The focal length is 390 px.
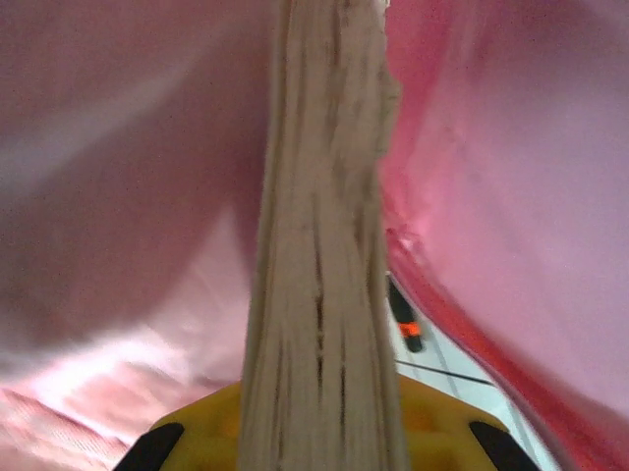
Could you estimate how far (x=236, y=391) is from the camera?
0.243 feet

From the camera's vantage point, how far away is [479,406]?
37.9cm

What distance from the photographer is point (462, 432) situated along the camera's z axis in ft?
0.20

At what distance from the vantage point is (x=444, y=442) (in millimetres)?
57

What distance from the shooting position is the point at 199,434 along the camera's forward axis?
6.1 cm

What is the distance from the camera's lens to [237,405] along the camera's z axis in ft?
0.23

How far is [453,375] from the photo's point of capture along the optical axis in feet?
1.34
